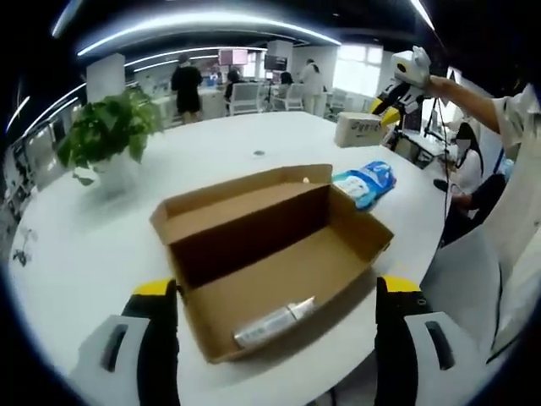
### which is deeper the blue soft wipes pack at (x=365, y=183) or the brown shoe box at (x=246, y=237)
[a] the brown shoe box
[b] the blue soft wipes pack
b

### For this image, determine the depth of the spot at (x=296, y=115).
[a] 78.6 centimetres
[b] 55.4 centimetres
[c] 39.0 centimetres
[d] 111.6 centimetres
d

### Report the depth value at the spot at (x=401, y=201).
[a] 29.0 centimetres
[b] 44.7 centimetres
b

### Tell me whether the spot at (x=259, y=204) is closer to the camera than the white tube at (x=272, y=321).
[a] No
[b] Yes
a

### Is the spot at (x=377, y=106) more than 60 centimetres from where the picture was taken?
[a] No
[b] Yes
a

### What's the depth of the spot at (x=186, y=293) in this frame?
[a] 3.9 centimetres
[b] 16.7 centimetres
[c] 8.1 centimetres
b

### Camera distance of the spot at (x=416, y=156)?
[a] 295.6 centimetres
[b] 167.6 centimetres
b

### So how far away from us is the spot at (x=294, y=109) in this picture?
[a] 633.3 centimetres
[b] 307.1 centimetres
b

